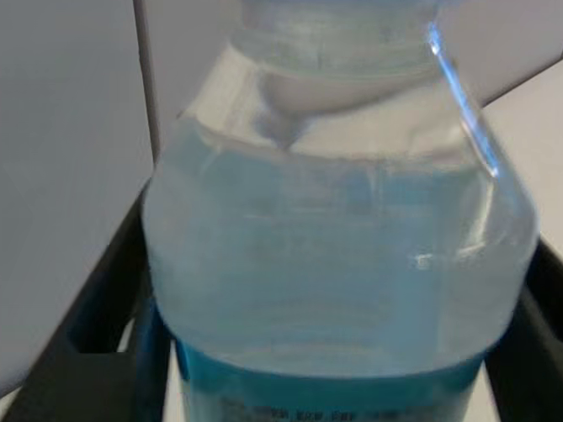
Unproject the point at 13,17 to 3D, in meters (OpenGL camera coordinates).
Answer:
(-0.076, 0.055, -0.151)

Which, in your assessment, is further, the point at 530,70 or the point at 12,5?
the point at 530,70

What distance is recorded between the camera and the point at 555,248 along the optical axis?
283 mm

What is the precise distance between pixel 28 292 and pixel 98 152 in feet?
0.190

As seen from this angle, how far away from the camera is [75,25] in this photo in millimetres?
165

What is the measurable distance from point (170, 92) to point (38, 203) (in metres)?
0.061

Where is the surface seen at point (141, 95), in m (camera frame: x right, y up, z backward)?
(-0.050, 0.041, -0.194)

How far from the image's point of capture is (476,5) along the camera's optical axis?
330 mm

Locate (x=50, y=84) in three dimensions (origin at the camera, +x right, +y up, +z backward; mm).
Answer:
(-72, 39, -168)

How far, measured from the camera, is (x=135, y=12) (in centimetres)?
17.7

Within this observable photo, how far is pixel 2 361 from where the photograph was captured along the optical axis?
202mm

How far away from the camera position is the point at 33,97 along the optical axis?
0.166 metres

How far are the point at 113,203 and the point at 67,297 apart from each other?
0.137ft

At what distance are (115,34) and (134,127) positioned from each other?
0.115ft

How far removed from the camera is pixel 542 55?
1.462 ft

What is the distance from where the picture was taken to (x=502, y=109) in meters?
0.412

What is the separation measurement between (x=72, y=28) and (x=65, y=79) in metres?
0.016

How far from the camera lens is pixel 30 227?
18.6 centimetres
